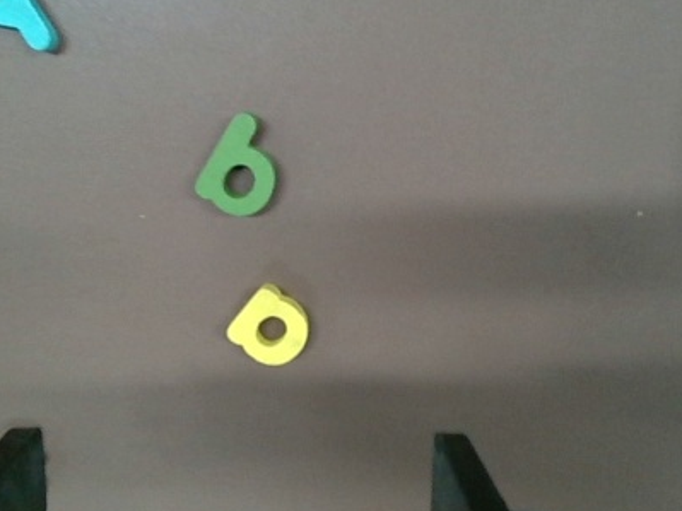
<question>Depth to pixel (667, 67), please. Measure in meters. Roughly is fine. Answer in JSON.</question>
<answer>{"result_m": 0.22}</answer>
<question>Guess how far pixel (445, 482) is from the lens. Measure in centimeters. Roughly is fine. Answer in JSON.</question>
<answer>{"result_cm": 14}</answer>
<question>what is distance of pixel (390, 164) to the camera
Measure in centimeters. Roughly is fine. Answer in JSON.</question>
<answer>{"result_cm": 23}</answer>
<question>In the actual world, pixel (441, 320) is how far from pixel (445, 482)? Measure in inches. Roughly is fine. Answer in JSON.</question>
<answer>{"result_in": 4}</answer>
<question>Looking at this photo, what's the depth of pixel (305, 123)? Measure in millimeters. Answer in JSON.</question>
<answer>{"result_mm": 223}</answer>
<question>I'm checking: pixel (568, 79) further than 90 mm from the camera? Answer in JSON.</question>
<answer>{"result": true}</answer>
